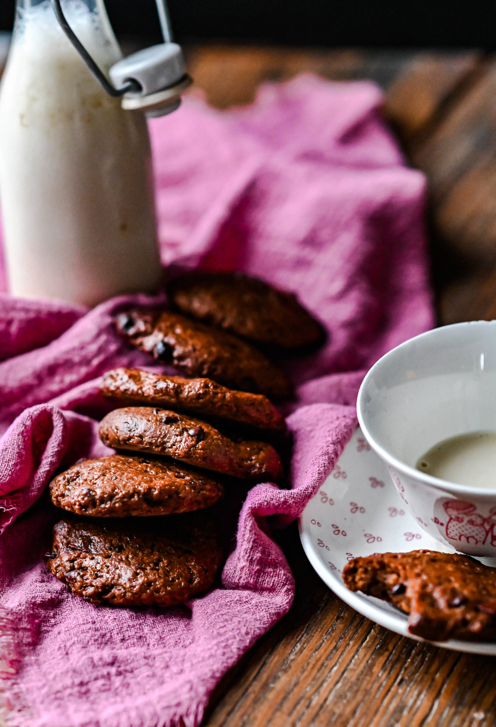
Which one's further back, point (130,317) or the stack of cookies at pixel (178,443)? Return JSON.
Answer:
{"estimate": "point (130,317)"}
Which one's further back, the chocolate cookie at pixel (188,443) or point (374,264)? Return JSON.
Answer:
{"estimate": "point (374,264)"}
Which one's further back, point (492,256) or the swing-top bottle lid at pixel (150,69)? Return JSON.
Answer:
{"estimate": "point (492,256)"}
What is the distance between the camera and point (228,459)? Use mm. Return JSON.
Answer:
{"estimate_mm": 404}
